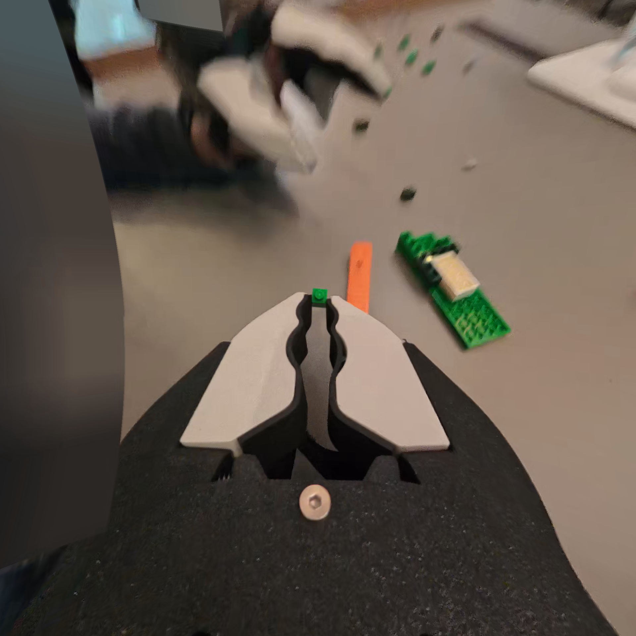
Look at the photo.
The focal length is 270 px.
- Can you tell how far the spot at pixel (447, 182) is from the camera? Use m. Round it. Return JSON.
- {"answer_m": 0.26}
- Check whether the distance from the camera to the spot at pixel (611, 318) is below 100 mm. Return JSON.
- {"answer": false}
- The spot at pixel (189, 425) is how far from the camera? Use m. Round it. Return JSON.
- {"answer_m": 0.07}
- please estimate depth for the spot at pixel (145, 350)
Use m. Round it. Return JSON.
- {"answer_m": 0.19}
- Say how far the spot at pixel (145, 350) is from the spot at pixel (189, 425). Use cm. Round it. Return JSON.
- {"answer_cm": 15}
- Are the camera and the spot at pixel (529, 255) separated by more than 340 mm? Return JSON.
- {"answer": false}
